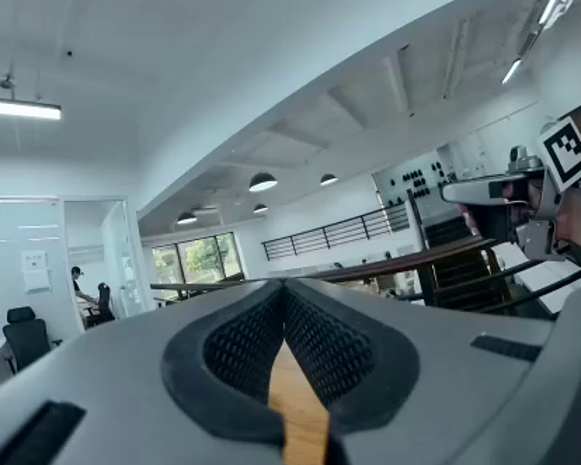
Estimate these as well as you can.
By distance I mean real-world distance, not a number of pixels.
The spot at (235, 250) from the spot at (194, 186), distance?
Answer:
3.65m
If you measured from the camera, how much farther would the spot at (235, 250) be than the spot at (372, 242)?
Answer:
1.39m
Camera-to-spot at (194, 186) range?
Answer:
6.03m
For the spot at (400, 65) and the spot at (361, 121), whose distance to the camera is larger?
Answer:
the spot at (361, 121)
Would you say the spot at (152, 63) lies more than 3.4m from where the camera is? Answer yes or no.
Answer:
no
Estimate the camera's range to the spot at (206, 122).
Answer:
1.67m
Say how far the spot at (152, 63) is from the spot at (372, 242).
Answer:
7.79m
